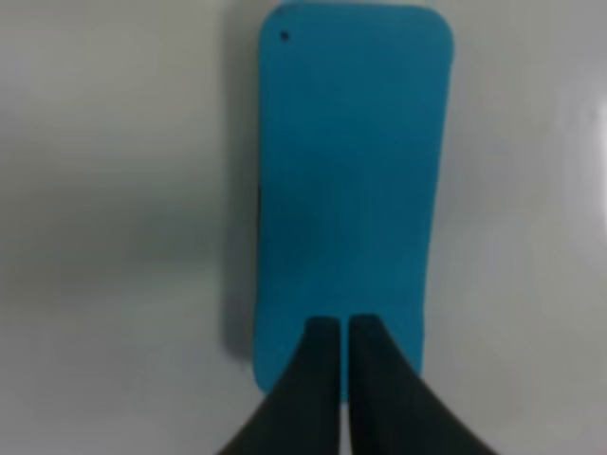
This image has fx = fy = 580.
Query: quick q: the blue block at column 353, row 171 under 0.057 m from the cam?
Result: no
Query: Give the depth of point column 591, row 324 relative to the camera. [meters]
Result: 0.171
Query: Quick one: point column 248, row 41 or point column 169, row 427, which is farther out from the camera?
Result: point column 169, row 427
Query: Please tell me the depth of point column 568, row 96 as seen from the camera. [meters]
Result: 0.144
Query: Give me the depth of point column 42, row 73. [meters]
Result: 0.136
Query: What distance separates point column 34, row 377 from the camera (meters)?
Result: 0.155
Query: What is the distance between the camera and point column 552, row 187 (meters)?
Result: 0.155
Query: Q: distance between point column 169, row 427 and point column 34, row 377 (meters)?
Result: 0.040
